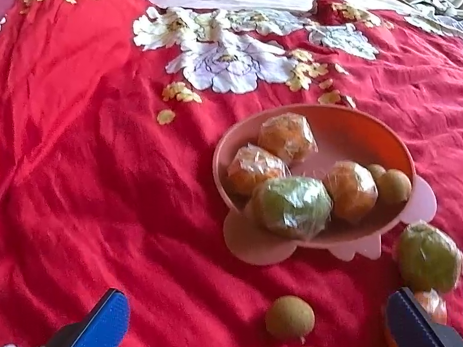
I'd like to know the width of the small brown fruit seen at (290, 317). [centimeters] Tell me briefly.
Approximately 2.6 cm.
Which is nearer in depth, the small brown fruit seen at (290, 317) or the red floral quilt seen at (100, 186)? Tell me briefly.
The small brown fruit is closer.
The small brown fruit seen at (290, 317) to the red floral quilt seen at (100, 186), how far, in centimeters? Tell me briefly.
~17.0 cm
